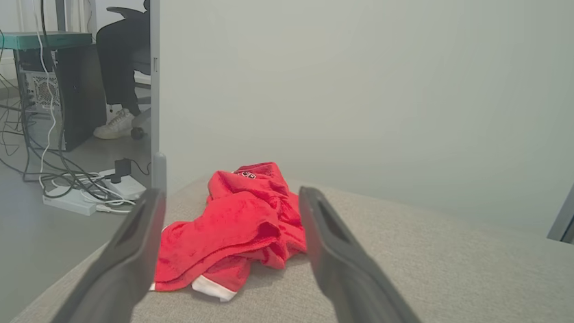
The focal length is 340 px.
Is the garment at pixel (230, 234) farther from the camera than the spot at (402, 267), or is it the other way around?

The spot at (402, 267).

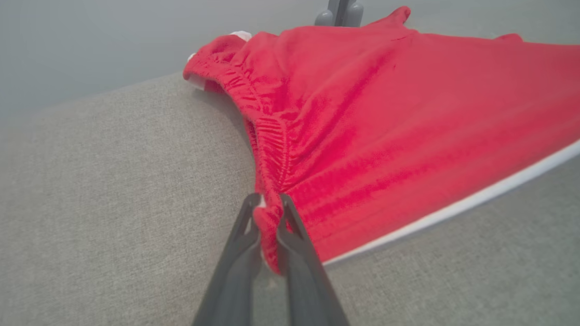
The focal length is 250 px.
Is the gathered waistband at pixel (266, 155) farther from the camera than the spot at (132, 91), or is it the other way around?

The spot at (132, 91).

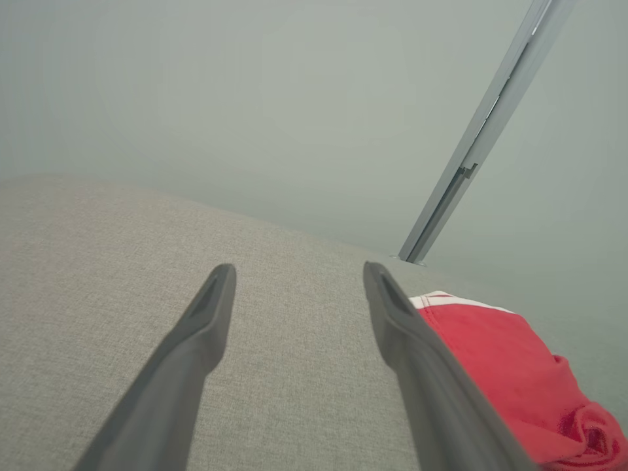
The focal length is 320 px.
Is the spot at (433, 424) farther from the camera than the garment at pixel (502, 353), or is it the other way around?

The garment at pixel (502, 353).

